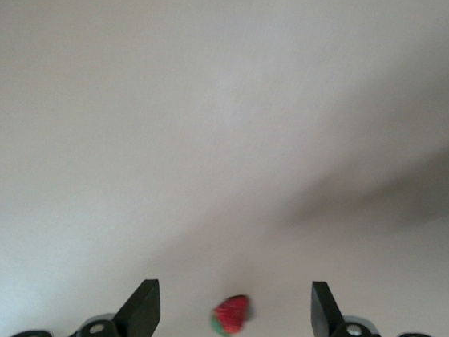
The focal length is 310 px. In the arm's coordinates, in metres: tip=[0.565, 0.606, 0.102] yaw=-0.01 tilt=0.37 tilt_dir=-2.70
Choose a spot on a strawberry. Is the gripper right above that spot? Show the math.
Strawberry: pixel (229, 314)
Where the gripper would land: (284, 218)
Error right in the picture ≈ -0.049 m
Error up in the picture ≈ -0.100 m
Picture right, in the arm's axes = (cos(yaw), sin(yaw)) = (cos(-0.01), sin(-0.01)) = (1.000, -0.010)
Picture up, in the arm's axes = (-sin(yaw), cos(yaw)) = (0.010, 1.000)
Move = error right · picture right + error up · picture up = -0.049 · (1.000, -0.010) + (-0.100) · (0.010, 1.000) = (-0.050, -0.100) m
Goal = tip + move = (0.565, 0.606) + (-0.050, -0.100) = (0.515, 0.506) m
Distance to move = √((-0.050)² + (-0.100)²) = 0.112 m
Lined up (within 0.02 m)? 0.112 ≥ 0.02, so no
